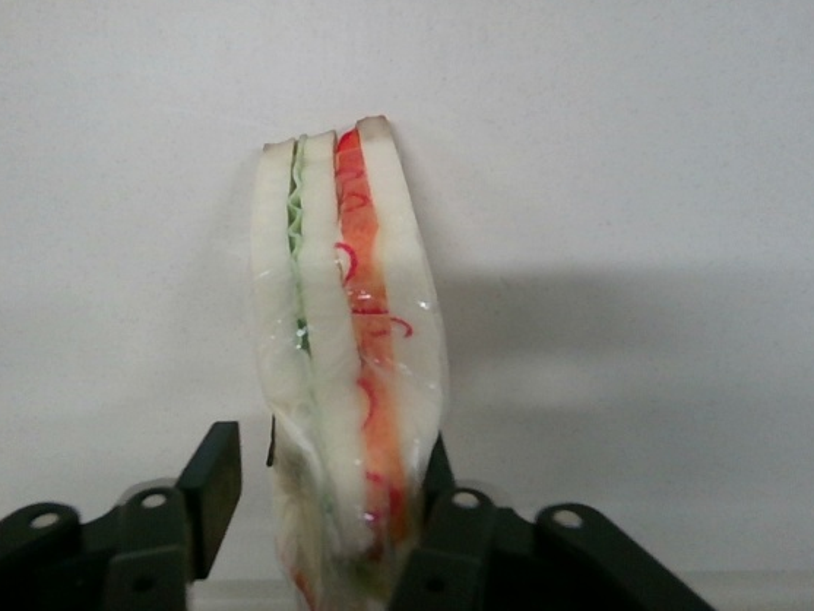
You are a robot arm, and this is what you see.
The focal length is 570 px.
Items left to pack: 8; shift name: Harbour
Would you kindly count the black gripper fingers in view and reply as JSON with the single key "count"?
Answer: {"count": 2}
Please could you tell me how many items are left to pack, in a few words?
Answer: 8 items
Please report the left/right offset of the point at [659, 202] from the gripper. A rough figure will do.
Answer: right by 12 centimeters
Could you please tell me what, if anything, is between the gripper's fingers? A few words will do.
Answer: A plastic-wrapped sandwich
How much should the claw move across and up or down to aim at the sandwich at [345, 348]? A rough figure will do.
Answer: right by 1 centimeter / up by 4 centimeters
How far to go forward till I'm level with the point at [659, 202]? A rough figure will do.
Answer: 5 centimeters
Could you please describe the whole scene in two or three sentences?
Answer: A sandwich in clear plastic wrap stands upright between two black gripper fingers, with its layers of white bread, green filling and orange-red filling showing. Behind it is a plain, pale surface with a soft shadow to the right.
